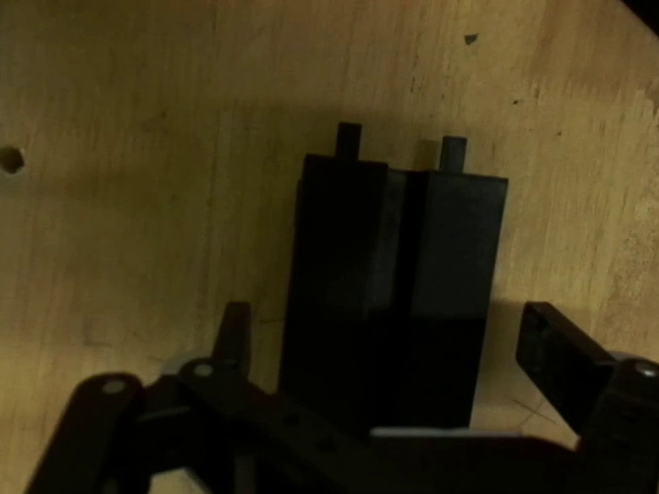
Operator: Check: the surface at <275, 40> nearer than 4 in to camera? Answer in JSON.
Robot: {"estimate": false}
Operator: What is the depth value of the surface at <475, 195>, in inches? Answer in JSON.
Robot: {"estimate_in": 6}
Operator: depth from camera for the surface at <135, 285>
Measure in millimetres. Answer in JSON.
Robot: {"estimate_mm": 178}
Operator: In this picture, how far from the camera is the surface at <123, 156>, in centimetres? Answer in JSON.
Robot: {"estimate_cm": 17}
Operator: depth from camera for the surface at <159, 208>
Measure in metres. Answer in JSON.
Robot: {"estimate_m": 0.18}
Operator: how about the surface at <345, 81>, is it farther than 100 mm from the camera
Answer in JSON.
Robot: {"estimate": true}
